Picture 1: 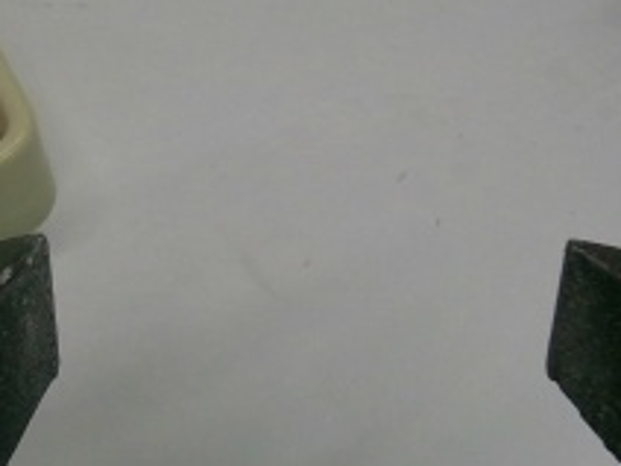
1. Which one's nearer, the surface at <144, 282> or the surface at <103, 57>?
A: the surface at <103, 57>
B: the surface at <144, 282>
B
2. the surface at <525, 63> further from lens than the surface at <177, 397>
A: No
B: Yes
B
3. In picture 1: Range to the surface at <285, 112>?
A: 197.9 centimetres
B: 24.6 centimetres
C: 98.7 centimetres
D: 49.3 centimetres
B
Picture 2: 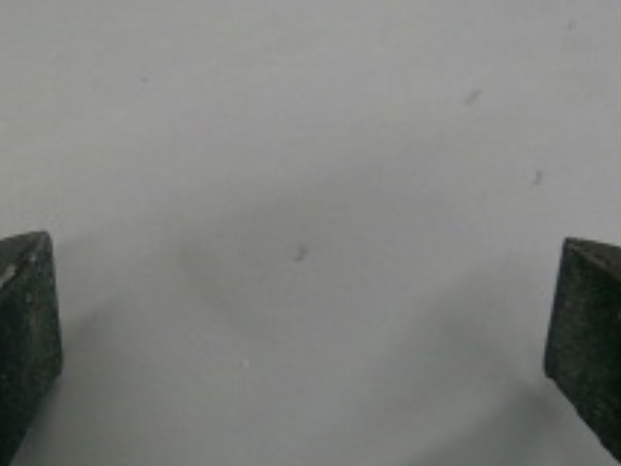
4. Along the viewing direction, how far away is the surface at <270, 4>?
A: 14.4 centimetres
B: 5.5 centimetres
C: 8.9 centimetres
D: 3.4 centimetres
A
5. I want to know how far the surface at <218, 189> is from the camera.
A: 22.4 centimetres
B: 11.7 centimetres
B
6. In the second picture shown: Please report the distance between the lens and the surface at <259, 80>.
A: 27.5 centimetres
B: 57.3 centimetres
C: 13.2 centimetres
C
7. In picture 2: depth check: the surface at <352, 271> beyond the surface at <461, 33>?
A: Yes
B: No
B
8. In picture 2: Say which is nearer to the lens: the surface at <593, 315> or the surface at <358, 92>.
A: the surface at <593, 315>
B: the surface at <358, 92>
A
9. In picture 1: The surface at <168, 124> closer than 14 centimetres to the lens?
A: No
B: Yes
A
